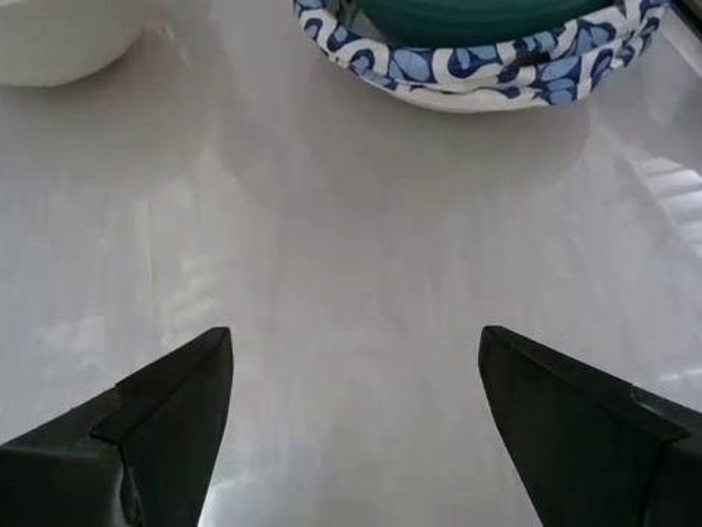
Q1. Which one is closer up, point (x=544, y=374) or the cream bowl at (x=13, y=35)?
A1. It looks like point (x=544, y=374) is nearer.

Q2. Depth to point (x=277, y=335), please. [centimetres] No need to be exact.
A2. The depth is 21 cm.

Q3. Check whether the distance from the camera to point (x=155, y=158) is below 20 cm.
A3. Nope.

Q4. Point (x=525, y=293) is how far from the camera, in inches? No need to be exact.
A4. Point (x=525, y=293) sits about 9 in away.

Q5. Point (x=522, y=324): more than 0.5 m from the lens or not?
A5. Nope.

